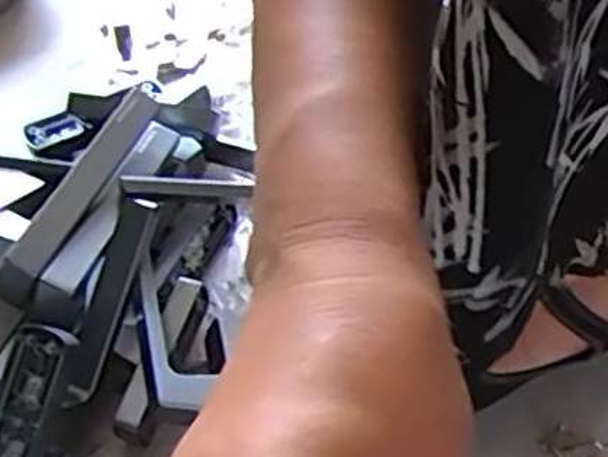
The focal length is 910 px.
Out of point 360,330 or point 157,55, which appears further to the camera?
point 157,55

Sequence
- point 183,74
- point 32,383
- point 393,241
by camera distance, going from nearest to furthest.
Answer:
1. point 393,241
2. point 32,383
3. point 183,74

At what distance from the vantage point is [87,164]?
1.768 feet

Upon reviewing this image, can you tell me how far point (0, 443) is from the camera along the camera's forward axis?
1.592 feet

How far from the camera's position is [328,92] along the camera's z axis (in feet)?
0.789

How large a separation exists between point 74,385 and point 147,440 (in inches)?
2.40

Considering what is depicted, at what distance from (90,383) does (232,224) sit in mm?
159

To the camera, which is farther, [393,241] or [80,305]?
[80,305]

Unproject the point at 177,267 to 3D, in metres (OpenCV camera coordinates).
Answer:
(-0.079, 0.025, 0.584)

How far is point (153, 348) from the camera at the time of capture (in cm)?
51.5

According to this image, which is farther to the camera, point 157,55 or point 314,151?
point 157,55

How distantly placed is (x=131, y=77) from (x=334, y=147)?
57.0cm

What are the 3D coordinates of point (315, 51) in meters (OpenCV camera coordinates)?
(0.003, -0.049, 0.253)

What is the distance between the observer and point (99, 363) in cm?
52.2

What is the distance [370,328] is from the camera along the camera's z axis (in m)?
0.193

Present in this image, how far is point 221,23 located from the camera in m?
0.809

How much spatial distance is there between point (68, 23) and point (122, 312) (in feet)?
1.259

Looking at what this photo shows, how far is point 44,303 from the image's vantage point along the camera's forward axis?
51.8cm

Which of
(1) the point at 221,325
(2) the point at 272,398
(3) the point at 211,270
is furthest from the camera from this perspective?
(3) the point at 211,270

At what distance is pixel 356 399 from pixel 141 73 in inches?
24.39

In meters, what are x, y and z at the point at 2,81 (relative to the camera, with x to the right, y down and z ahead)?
(-0.255, -0.124, 0.799)

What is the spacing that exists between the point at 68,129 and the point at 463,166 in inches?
17.66

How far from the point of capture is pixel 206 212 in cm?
61.6
